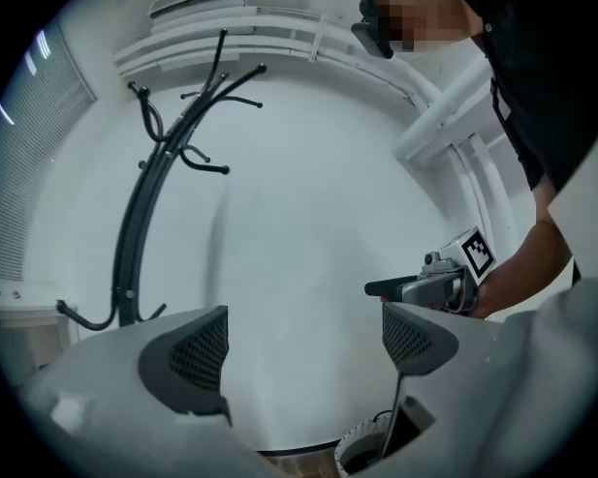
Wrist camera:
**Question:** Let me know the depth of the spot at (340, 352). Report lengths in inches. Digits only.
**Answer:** 22.8

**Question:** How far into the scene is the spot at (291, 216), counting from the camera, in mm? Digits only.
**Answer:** 662

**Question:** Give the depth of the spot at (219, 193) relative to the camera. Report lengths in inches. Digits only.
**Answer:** 24.5

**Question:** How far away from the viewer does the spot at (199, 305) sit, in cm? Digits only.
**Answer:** 51.4

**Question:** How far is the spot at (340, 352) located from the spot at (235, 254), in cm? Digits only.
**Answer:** 66.0

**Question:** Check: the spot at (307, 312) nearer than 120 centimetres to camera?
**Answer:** Yes

